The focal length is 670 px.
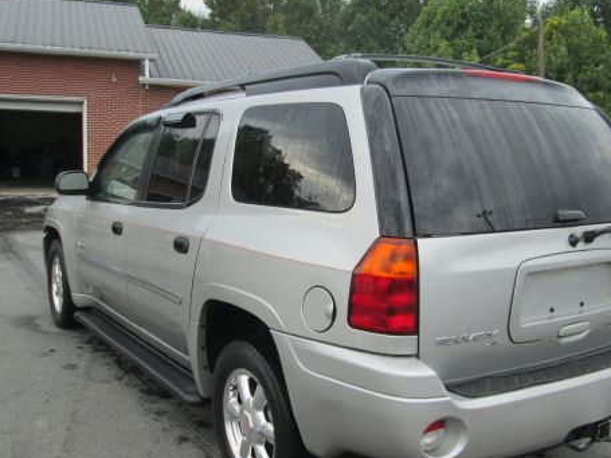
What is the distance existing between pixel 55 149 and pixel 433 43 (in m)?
23.4

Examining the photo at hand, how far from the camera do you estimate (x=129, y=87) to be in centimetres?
1995

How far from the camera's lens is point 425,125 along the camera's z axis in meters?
2.54

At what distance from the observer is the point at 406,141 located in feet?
8.12

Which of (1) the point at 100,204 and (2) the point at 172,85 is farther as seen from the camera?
(2) the point at 172,85

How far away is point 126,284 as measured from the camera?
4131 mm

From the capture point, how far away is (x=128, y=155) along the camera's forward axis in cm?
455

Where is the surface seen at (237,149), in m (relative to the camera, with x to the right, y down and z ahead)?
(-0.32, -0.38, 3.24)

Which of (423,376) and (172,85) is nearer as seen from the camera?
(423,376)

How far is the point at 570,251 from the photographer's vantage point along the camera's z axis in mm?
2624

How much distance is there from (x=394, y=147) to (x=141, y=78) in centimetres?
1851

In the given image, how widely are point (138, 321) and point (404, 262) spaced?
234 centimetres

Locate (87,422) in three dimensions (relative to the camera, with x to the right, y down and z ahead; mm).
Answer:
(-1220, 1087, 3824)

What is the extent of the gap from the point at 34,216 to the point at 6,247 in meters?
4.58

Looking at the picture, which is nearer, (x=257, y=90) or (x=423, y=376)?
(x=423, y=376)

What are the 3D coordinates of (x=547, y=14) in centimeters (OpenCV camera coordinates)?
(2223, -1976, 6145)

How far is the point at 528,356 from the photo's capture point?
2563 mm

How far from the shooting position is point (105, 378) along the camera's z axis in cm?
456

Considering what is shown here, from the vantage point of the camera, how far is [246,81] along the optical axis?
138 inches

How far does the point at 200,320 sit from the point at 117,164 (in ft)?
6.16

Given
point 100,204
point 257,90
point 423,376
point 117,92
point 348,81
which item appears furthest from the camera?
point 117,92

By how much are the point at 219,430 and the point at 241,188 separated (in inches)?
44.7

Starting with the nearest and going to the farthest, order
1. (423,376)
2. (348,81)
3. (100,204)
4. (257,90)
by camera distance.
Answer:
1. (423,376)
2. (348,81)
3. (257,90)
4. (100,204)
